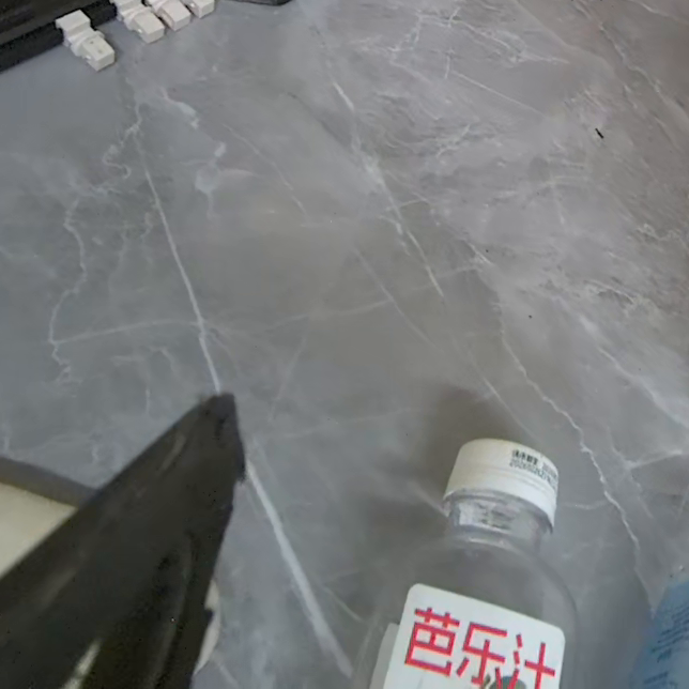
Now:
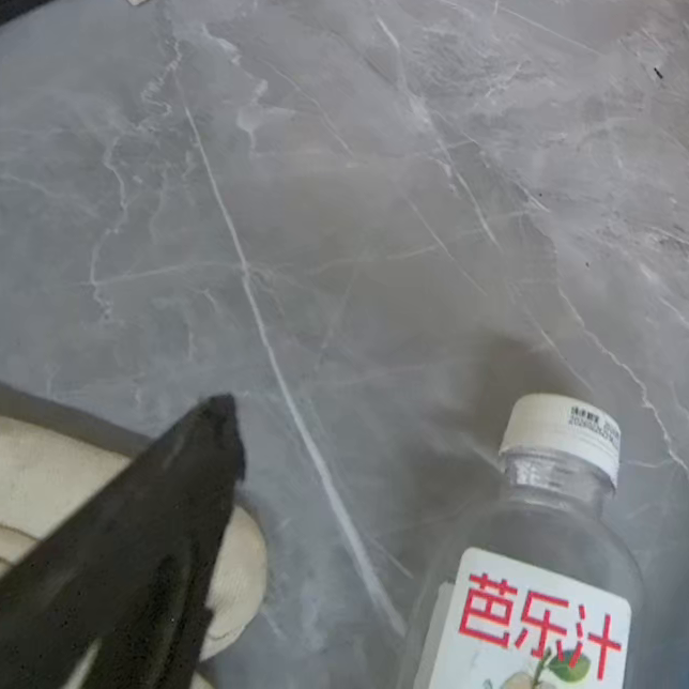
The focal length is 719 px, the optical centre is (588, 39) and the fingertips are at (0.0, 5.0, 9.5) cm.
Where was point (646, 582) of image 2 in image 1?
[581, 615]
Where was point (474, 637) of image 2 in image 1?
[419, 667]
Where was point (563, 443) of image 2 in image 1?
[504, 484]
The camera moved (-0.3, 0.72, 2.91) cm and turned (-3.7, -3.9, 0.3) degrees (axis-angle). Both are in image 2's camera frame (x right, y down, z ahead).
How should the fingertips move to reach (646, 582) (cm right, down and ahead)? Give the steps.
Match in image 1: (581, 615)
Lens distortion: small
Without the rotation = (581, 615) rotated by (3.7, 3.9, -0.3) degrees = (632, 543)
Parallax in y = 543 − 582 = -39 px
Pixels from centre = 543 − 39 = 504 px
Depth = (focal length × move down − pixels from centre × move ahead) / parallax = (719 × 0.72 − 504 × 2.91) / (-39) = (517.68 − 1466.64) / (-39) = -948.96 / (-39) = 24.3 cm
Right of the camera ≈ 2.0 cm
Down from the camera ≈ 17.2 cm
Offset = (right, down, depth) − fingertips = (2.0, 17.2, 24.3) − (0.0, 5.0, 9.5) = (2.0, 12.2, 14.8) cm
Between the fingers? no
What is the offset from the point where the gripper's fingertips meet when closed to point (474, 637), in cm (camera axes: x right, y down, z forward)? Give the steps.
Match in image 1: (419, 667)
Lens distortion: small
Without the rotation = (419, 667) rotated by (3.7, 3.9, -0.3) degrees = (480, 583)
Parallax in y = 583 − 637 = -54 px
Pixels from centre = 583 − 39 = 544 px
Depth = (focal length × move down − pixels from centre × move ahead) / parallax = (719 × 0.72 − 544 × 2.91) / (-54) = (517.68 − 1583.04) / (-54) = -1065.36 / (-54) = 19.7 cm
Right of the camera ≈ -3.1 cm
Down from the camera ≈ 15.4 cm
Offset = (right, down, depth) − fingertips = (-3.1, 15.4, 19.7) − (0.0, 5.0, 9.5) = (-3.1, 10.4, 10.2) cm
Between the fingers? no
